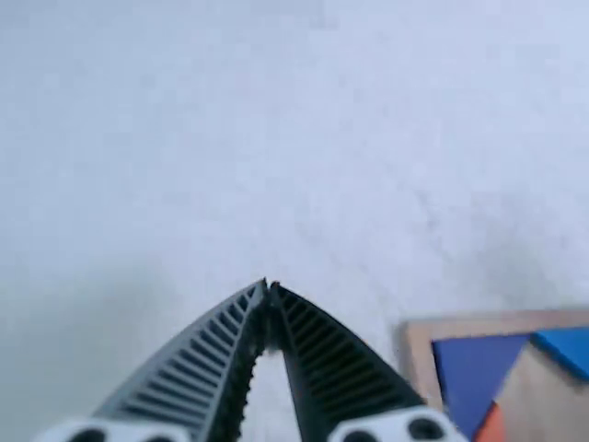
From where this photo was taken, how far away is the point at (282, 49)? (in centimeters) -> 25.4
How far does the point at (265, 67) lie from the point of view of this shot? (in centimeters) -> 24.9
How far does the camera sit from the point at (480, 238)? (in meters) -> 0.221
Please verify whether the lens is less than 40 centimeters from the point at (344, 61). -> Yes
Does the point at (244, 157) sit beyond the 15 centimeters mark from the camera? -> Yes
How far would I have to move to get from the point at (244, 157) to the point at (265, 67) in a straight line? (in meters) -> 0.061
